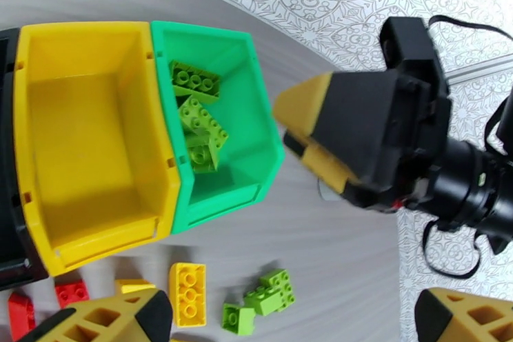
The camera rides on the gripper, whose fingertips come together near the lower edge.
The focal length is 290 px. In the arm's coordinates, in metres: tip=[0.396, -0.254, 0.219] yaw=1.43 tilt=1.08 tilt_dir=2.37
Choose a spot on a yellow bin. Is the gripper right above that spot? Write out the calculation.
Yellow bin: at (82, 149)
Spot straight below the gripper: (118, 273)
Gap right in the image ≈ -0.053 m
Gap up in the image ≈ 0.104 m
Image right, in the arm's axes = (cos(yaw), sin(yaw)) = (cos(1.43), sin(1.43)) = (0.140, 0.990)
Image up, in the arm's axes = (-sin(yaw), cos(yaw)) = (-0.990, 0.140)
Move = gap right * image right + gap up * image up = -0.053 * (0.140, 0.990) + 0.104 * (-0.990, 0.140) = (-0.110, -0.038) m
Target = tip + move = (0.396, -0.254) + (-0.110, -0.038) = (0.286, -0.292) m
Length of the move = sqrt((-0.110)^2 + (-0.038)^2) = 0.116 m
Lined up (within 0.02 m)? 0.116 >= 0.02, so no
